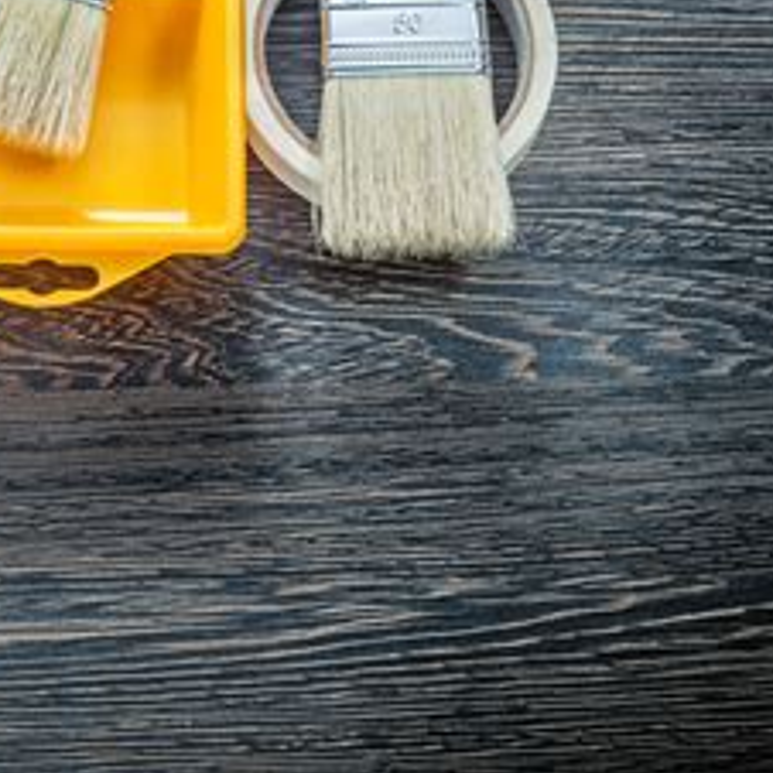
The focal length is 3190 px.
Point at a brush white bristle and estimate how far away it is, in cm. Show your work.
Position in the image: (412, 169)
Endpoints: (326, 90), (507, 247)
Size in pixels = √((507 - 326)² + (247 - 90)²) = 240 px
Physical size ≈ 7.2 cm
Depth = focal length · physical size / size in pixels = 3190 · 7.2 / 240 = 95.7 cm
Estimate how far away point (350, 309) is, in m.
0.986
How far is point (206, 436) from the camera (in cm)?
97.8
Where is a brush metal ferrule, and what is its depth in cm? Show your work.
Position in the image: (405, 29)
Endpoints: (323, 32), (487, 29)
Size in pixels = √((487 - 323)² + (32 - 29)²) = 164 px
Physical size ≈ 5.0 cm
Depth = focal length · physical size / size in pixels = 3190 · 5.0 / 164 = 97.3 cm
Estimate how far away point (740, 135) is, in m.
0.997
